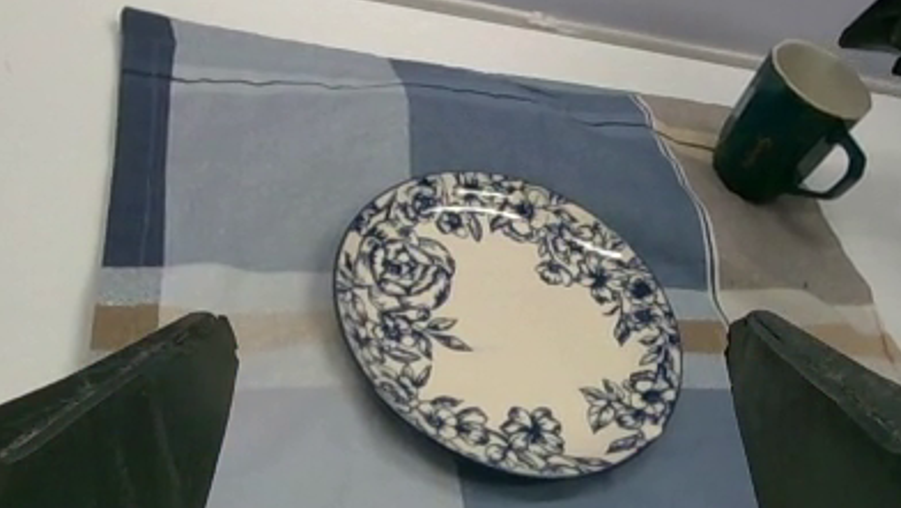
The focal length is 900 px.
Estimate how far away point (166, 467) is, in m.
0.121
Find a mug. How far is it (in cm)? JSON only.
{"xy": [784, 125], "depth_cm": 65.3}
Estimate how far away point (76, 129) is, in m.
0.523
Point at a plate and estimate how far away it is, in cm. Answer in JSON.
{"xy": [511, 325], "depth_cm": 53.6}
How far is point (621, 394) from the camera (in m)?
0.529
